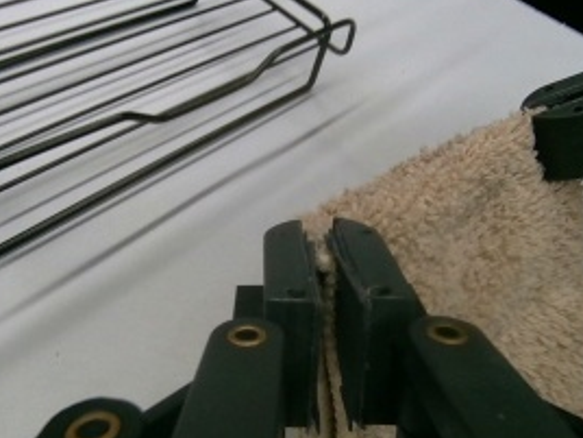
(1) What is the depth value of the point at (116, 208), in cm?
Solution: Roughly 20.5 centimetres.
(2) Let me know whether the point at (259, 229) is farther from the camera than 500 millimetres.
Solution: no
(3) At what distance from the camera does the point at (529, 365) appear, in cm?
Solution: Approximately 16.7 centimetres.
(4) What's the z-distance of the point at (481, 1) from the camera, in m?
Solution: Roughly 0.405 metres from the viewpoint.
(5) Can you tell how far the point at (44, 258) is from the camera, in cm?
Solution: Close to 18.4 centimetres.
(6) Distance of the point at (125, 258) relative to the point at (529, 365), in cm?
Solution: Just about 15.8 centimetres.
